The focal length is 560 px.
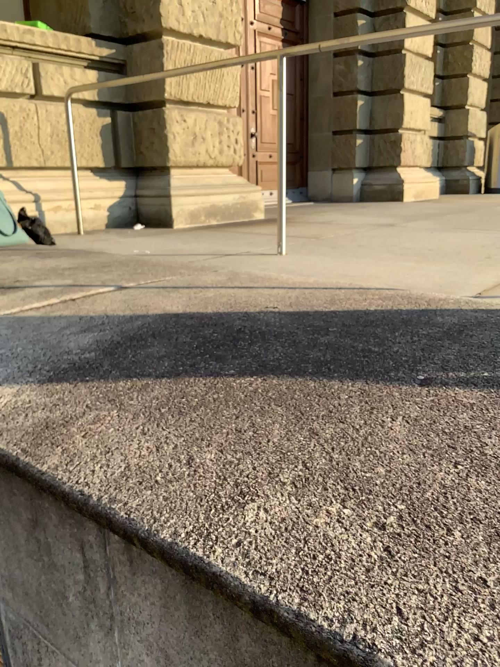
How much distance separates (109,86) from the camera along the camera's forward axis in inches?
177

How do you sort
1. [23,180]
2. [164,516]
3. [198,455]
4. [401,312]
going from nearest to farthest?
[164,516] < [198,455] < [401,312] < [23,180]

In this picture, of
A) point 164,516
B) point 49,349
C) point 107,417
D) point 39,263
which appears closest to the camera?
point 164,516

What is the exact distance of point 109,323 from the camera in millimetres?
1474

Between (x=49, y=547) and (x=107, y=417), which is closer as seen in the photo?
(x=107, y=417)

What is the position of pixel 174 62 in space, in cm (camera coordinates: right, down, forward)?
(-60, -214, 453)

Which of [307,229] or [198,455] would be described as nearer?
[198,455]

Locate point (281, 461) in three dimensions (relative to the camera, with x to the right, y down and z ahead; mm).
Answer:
(45, 187, 771)

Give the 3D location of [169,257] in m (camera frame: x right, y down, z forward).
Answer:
(-0.38, -0.33, 2.69)

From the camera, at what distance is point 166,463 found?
30.6 inches

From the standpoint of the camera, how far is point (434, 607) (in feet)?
1.68

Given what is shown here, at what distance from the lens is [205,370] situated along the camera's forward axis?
1.11 metres

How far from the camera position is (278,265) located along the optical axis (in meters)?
2.47

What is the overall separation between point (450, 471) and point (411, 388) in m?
0.27

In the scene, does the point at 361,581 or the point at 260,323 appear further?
the point at 260,323

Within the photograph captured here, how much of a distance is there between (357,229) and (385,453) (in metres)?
3.07

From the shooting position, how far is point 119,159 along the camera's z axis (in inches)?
185

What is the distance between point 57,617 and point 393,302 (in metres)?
1.23

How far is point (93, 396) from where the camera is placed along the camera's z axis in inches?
39.8

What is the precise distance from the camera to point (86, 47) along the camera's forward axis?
168 inches

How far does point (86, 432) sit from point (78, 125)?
399 cm

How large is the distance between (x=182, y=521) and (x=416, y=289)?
1.57 metres

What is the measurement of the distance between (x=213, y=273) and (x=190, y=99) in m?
2.94
